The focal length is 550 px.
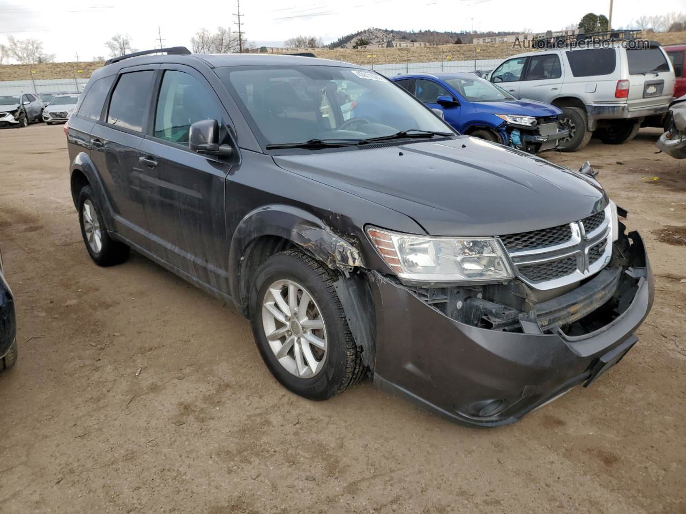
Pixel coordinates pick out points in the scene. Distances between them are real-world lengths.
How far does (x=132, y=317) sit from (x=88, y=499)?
1.93 meters

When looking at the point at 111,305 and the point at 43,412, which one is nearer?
the point at 43,412

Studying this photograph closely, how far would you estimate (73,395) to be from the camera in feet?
10.2

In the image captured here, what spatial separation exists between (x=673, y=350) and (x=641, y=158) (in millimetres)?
7988

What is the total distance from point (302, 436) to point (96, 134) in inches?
127

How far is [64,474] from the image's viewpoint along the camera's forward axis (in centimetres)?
246

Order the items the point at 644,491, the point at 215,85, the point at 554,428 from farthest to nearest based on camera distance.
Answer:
the point at 215,85 > the point at 554,428 > the point at 644,491

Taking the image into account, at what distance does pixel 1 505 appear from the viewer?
2299mm

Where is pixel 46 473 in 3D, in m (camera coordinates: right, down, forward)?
(-1.33, 0.97, 2.48)

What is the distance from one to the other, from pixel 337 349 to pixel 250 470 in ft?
2.16

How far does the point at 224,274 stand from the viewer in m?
3.29

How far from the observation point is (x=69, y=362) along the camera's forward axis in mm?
3475

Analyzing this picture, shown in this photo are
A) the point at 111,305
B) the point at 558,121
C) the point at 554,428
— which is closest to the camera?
the point at 554,428

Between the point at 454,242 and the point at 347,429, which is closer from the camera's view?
the point at 454,242

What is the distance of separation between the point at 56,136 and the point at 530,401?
66.9 ft

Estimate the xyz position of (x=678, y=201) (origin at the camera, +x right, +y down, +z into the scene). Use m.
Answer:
(4.23, -0.71, 6.98)

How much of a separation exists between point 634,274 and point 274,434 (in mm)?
2019

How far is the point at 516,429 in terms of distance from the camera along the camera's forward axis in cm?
272

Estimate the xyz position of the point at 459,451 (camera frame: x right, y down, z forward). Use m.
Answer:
(0.54, 0.91, 2.57)

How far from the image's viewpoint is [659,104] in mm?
10625

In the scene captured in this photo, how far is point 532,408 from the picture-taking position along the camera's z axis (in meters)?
2.41

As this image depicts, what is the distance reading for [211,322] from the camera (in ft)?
13.0

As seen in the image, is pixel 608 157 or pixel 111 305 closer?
pixel 111 305
